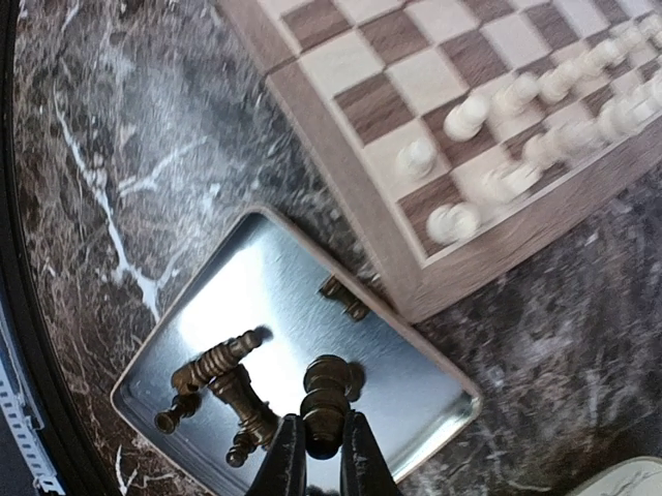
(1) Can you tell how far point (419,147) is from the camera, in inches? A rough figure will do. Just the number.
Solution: 5
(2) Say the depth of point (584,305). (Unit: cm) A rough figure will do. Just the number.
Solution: 17
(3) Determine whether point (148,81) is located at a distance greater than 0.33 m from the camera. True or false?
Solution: False.
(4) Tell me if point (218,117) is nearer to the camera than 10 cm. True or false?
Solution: False.
